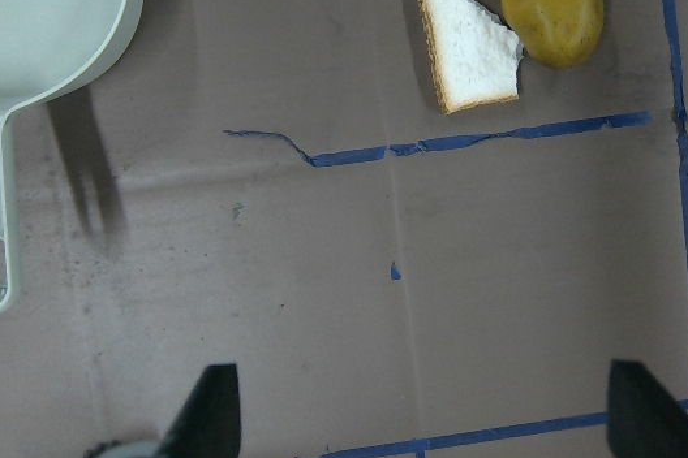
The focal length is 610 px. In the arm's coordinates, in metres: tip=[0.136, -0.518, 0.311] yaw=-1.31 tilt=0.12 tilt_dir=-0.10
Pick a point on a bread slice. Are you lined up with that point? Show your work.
Bread slice: pixel (473, 51)
Where the gripper would land: (377, 232)
Offset right in the image ≈ 0.075 m
Offset up in the image ≈ 0.137 m
Image right, in the arm's axes = (cos(yaw), sin(yaw)) = (cos(-1.31), sin(-1.31)) = (0.258, -0.966)
Image up, in the arm's axes = (-sin(yaw), cos(yaw)) = (0.966, 0.258)
Move = offset right × image right + offset up × image up = 0.075 × (0.258, -0.966) + 0.137 × (0.966, 0.258) = (0.152, -0.037) m
Target = tip + move = (0.136, -0.518) + (0.152, -0.037) = (0.288, -0.555) m
Distance to move = √(0.152² + (-0.037)²) = 0.156 m
Lined up (within 0.02 m)? 0.156 ≥ 0.02, so no
